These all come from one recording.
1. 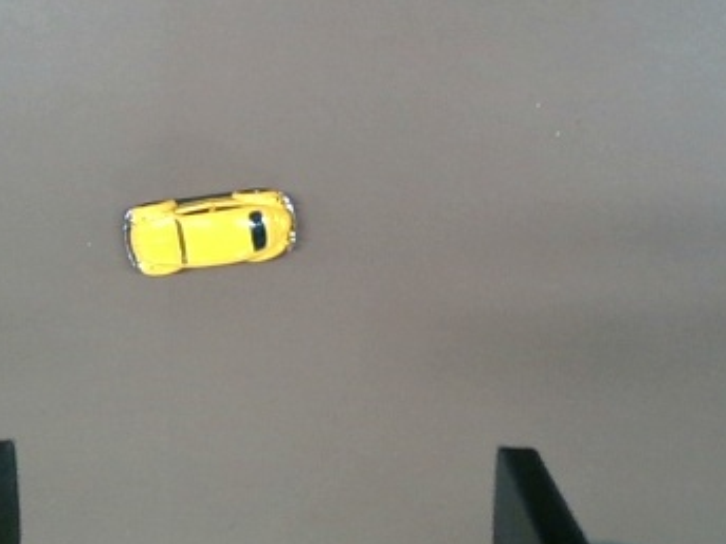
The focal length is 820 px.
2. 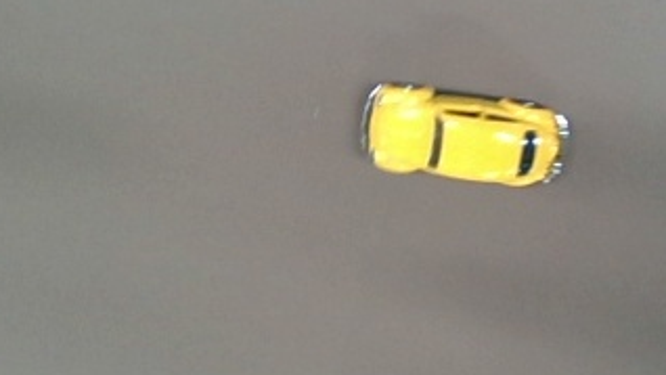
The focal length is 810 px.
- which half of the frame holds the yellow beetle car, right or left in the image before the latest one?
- left
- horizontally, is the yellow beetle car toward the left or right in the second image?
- right
